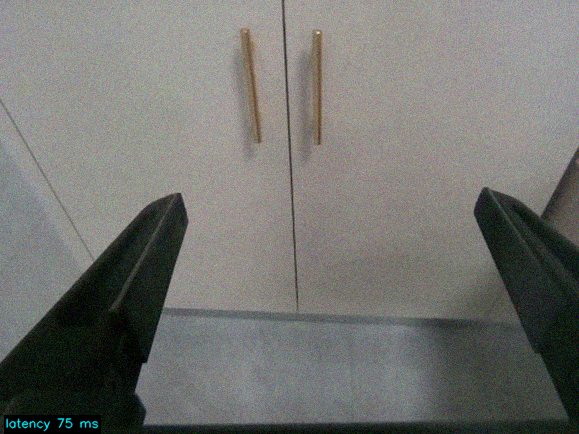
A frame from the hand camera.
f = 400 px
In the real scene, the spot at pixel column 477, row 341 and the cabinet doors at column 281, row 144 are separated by 0.663 metres, point to point.
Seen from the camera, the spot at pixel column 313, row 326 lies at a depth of 0.901 metres.
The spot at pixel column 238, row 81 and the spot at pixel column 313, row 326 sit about 0.605 metres from each other.
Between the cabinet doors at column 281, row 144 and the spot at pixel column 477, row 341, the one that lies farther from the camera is the spot at pixel column 477, row 341.
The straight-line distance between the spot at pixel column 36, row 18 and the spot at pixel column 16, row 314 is 0.431 metres.
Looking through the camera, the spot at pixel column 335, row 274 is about 0.731 metres away.
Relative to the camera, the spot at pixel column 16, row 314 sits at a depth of 0.609 metres.
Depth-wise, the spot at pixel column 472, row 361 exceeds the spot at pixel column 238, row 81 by 0.350 metres.
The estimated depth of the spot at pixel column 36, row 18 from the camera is 0.447 metres.
